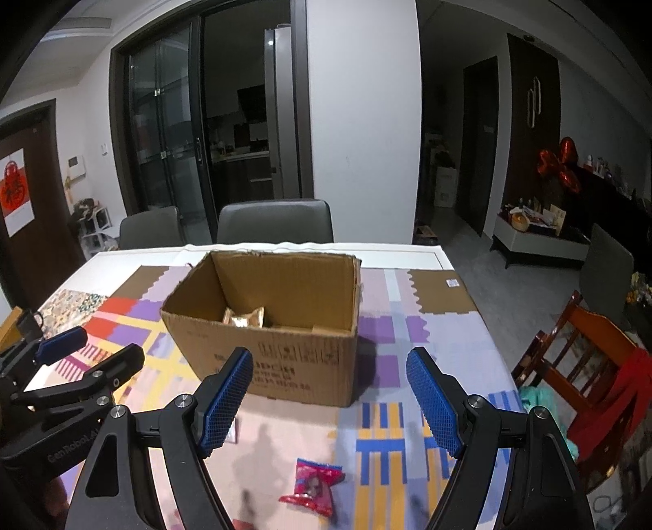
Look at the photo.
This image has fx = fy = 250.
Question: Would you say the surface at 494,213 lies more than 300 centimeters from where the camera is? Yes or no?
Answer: no

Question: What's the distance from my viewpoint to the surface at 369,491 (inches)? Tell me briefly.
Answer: In this image, the depth of the surface at 369,491 is roughly 8.2 inches.

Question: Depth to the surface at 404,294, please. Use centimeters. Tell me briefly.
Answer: The estimated depth of the surface at 404,294 from the camera is 50.6 centimeters.

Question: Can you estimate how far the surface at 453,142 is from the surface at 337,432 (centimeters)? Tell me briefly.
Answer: The real-world distance between the surface at 337,432 and the surface at 453,142 is approximately 378.2 centimeters.

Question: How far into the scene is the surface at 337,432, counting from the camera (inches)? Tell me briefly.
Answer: Relative to the camera, the surface at 337,432 sits at a depth of 10.9 inches.

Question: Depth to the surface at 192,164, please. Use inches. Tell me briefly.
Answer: The estimated depth of the surface at 192,164 from the camera is 55.8 inches.

